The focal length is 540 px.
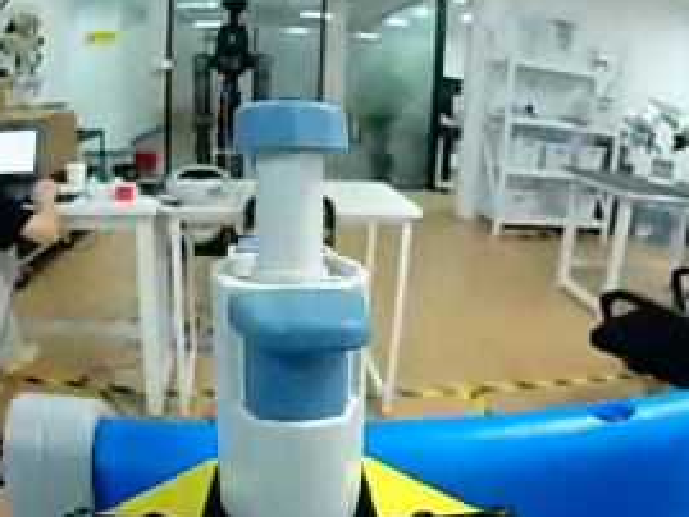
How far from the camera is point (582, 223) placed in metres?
4.49

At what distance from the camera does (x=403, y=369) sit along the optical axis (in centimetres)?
221.7

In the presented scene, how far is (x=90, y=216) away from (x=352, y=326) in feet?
5.15

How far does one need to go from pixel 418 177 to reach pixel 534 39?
2165mm

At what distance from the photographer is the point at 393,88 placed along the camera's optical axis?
5602 mm

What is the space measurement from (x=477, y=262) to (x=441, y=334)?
1.21 meters

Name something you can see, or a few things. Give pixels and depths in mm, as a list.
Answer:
- pipette stand (618, 479): 125 mm

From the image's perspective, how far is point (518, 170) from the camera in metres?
4.22

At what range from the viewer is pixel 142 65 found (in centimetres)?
512.3

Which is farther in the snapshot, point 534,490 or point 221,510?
point 534,490

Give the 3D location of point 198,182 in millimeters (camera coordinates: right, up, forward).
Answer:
(-420, 220, 1528)

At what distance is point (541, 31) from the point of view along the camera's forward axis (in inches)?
161.67

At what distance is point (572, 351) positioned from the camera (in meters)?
2.46

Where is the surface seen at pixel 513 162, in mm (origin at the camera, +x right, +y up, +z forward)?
(1391, 778, 4266)

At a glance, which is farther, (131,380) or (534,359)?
(534,359)

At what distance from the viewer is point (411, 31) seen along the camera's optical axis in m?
5.43

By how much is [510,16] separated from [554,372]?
3174mm

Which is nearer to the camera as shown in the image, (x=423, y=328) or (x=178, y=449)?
(x=178, y=449)
